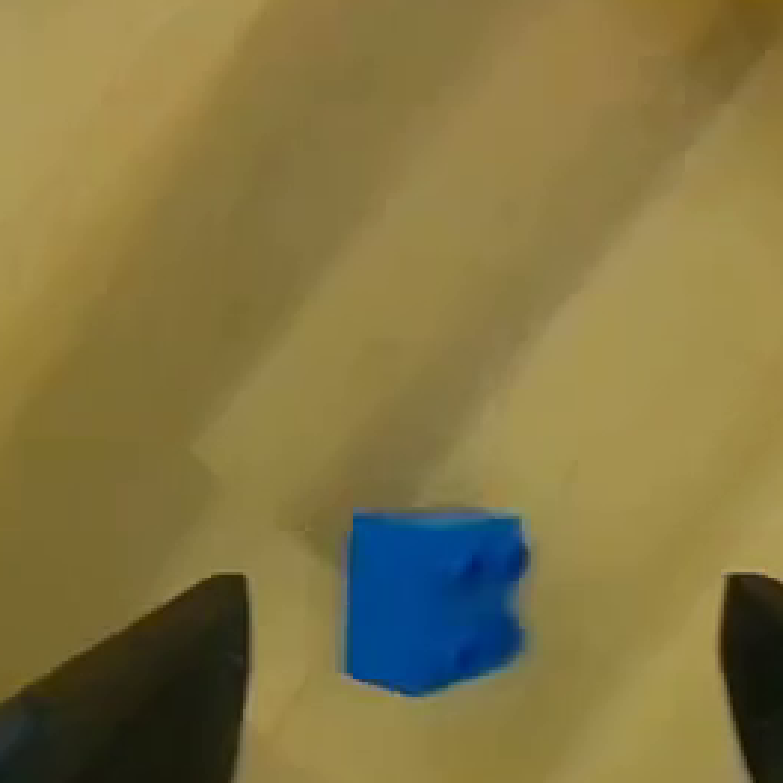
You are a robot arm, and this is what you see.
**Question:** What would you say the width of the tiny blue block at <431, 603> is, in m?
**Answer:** About 0.035 m.

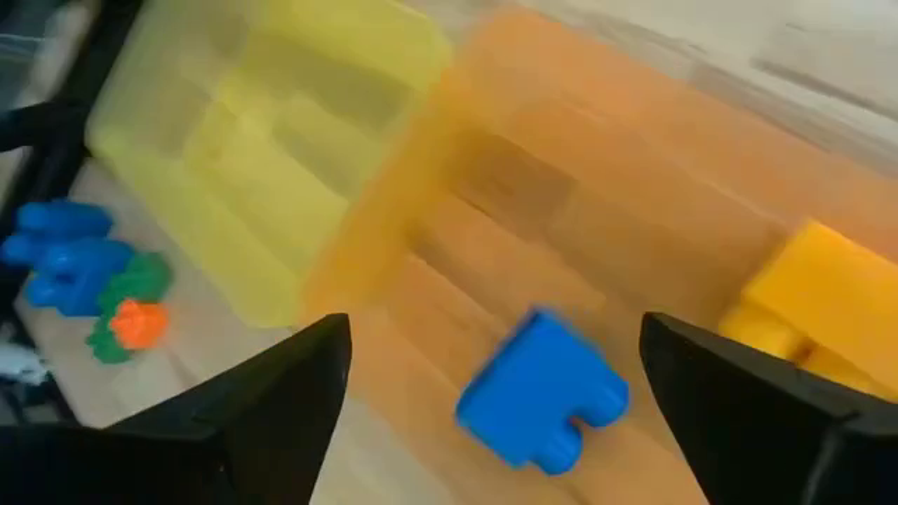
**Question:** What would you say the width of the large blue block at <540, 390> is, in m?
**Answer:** About 0.064 m.

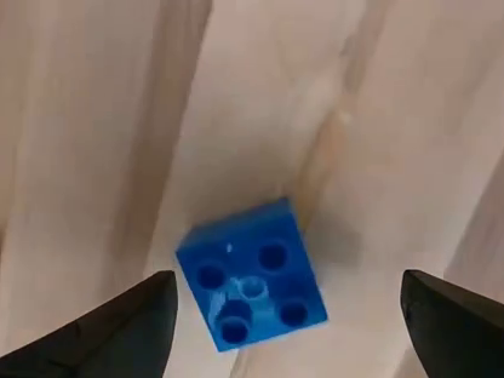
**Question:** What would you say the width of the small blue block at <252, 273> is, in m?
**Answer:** About 0.030 m.

